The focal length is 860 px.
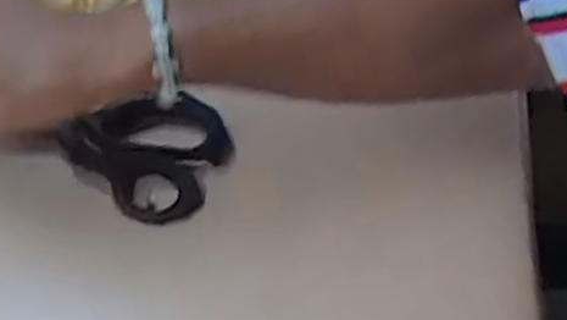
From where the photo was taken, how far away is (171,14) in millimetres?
373

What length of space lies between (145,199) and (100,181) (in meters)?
0.028

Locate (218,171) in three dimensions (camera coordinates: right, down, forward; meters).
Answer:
(-0.035, 0.006, 0.460)

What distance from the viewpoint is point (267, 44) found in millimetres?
390

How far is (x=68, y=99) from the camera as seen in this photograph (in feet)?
1.239

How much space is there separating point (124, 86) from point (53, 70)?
33 mm

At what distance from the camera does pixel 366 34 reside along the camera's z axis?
40.8 cm

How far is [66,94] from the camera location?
0.375 metres

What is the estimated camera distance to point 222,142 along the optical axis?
0.459m

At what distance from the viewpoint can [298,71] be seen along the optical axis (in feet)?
1.336

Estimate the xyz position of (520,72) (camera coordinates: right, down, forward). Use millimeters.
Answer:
(107, -40, 407)

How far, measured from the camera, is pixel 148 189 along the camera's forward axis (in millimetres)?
447

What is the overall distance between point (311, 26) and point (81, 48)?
0.339 feet

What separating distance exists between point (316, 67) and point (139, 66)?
0.084 metres

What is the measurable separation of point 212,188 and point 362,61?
109 millimetres

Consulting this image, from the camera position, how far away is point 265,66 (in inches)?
15.80

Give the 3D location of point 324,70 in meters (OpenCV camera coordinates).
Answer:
(0.019, -0.042, 0.409)

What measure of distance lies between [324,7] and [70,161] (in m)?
0.163
